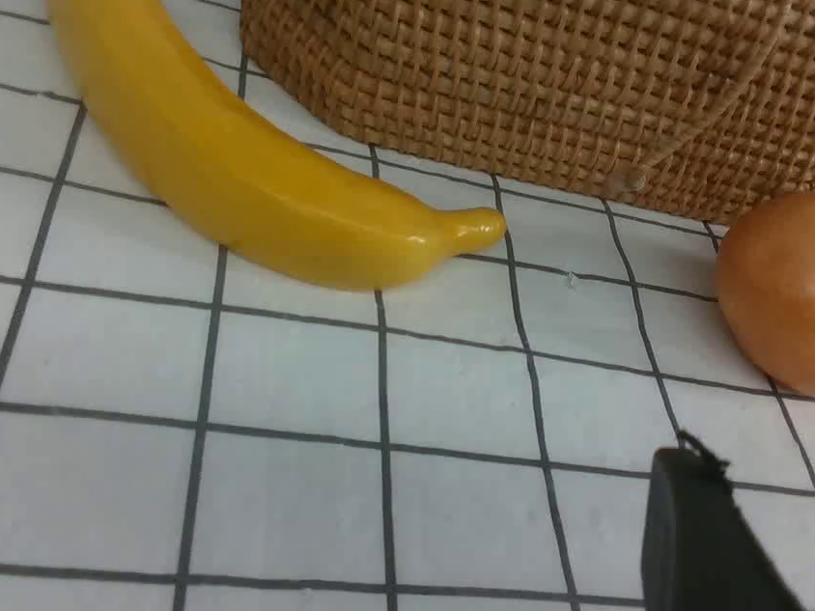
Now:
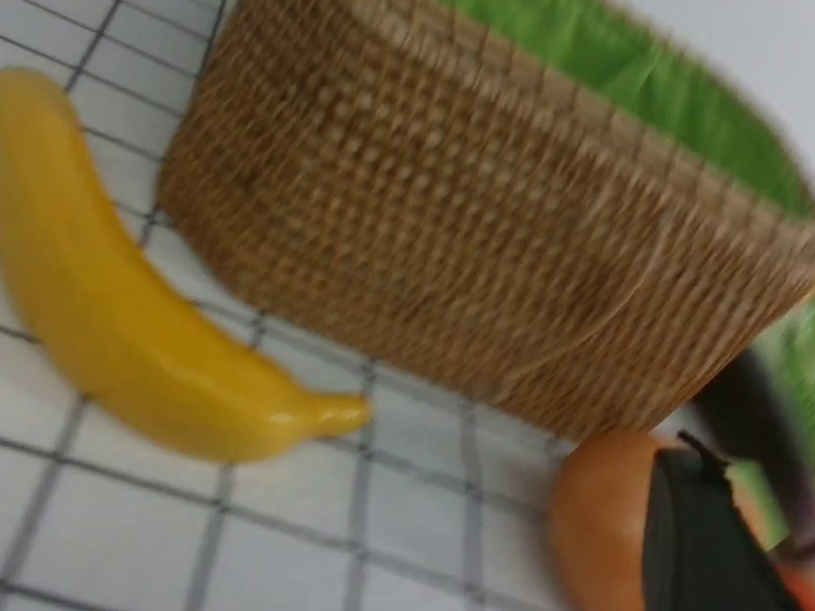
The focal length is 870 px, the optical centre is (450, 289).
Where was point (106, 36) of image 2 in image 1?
out of view
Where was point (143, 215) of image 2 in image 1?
[235, 68]
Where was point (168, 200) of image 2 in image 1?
[255, 48]
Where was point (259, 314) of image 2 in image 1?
[371, 148]
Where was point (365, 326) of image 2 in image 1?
[476, 149]
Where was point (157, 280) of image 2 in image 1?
[256, 125]
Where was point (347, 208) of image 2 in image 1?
[435, 19]
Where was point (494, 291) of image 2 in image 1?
[609, 89]
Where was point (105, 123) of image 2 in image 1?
out of view
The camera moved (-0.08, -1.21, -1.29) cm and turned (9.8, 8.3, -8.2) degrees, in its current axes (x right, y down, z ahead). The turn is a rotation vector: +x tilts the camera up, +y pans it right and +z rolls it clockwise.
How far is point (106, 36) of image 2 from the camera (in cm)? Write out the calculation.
Same point in image 1: out of view, so can't triangulate
Depth by eye ~ 40.1 cm
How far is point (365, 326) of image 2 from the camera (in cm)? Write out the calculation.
Same point in image 1: (476, 149)
Lens distortion: small
With the camera's turn undone = (476, 149) rotated by (-9.8, -8.3, 8.2) degrees = (359, 295)
Parallax in y = 295 - 326 = -31 px
Pixels from centre = 295 - 289 = 6 px
Depth = (focal length * move down - pixels from centre * move ahead) / parallax = (870 * (-1.21) - 6 * (-1.29)) / (-31) = (-1052.7 - (-7.74)) / (-31) = -1044.96 / (-31) = 33.7 cm
